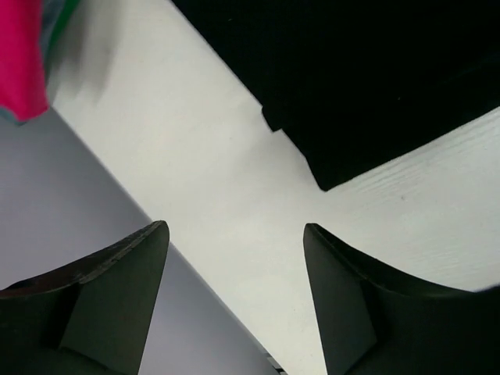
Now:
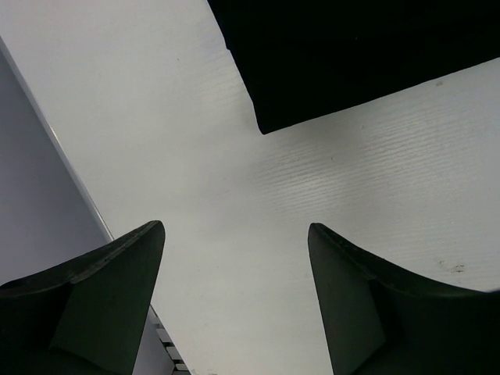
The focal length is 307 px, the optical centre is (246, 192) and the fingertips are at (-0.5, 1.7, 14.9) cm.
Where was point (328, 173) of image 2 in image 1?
[403, 212]
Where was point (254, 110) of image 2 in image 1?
[310, 171]
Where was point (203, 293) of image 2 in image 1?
[302, 328]
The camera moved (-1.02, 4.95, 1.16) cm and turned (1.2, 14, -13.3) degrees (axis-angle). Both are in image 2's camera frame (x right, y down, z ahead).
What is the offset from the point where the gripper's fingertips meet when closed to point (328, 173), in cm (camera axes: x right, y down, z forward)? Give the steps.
Same point in image 1: (403, 212)
Lens distortion: small
Without the rotation = (403, 212) rotated by (-1.2, -14, 13.3) degrees = (310, 241)
Disparity in y = 241 - 173 = 68 px
Pixels from centre = 241 - 192 = 49 px
Depth = (focal length * move down - pixels from centre * move ahead) / disparity = (307 * 4.95 - 49 * 1.16) / 68 = (1519.65 - 56.84) / 68 = 1462.81 / 68 = 21.5 cm
Right of the camera = (x - centre x) * depth / focal length = (328 - 246) * 21.5 / 307 = 5.7 cm
Down from the camera = (y - centre y) * depth / focal length = (173 - 192) * 21.5 / 307 = -1.3 cm
From the fingertips = (right, down, depth) - fingertips = (5.7, -1.3, 21.5) - (-0.5, 1.7, 14.9) = (6.2, -3.0, 6.6) cm
Would the fingertips close on that exact spot? no
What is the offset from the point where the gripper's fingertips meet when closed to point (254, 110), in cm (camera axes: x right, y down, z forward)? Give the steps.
Same point in image 1: (310, 171)
Lens distortion: small
Without the rotation = (310, 171) rotated by (-1.2, -14, 13.3) degrees = (237, 184)
Disparity in y = 184 - 110 = 74 px
Pixels from centre = 184 - 192 = -8 px
Depth = (focal length * move down - pixels from centre * move ahead) / disparity = (307 * 4.95 - (-8) * 1.16) / 74 = (1519.65 - (-9.28)) / 74 = 1528.93 / 74 = 20.7 cm
Right of the camera = (x - centre x) * depth / focal length = (254 - 246) * 20.7 / 307 = 0.5 cm
Down from the camera = (y - centre y) * depth / focal length = (110 - 192) * 20.7 / 307 = -5.5 cm
From the fingertips = (right, down, depth) - fingertips = (0.5, -5.5, 20.7) - (-0.5, 1.7, 14.9) = (1.0, -7.2, 5.8) cm
Would the fingertips close on that exact spot? no
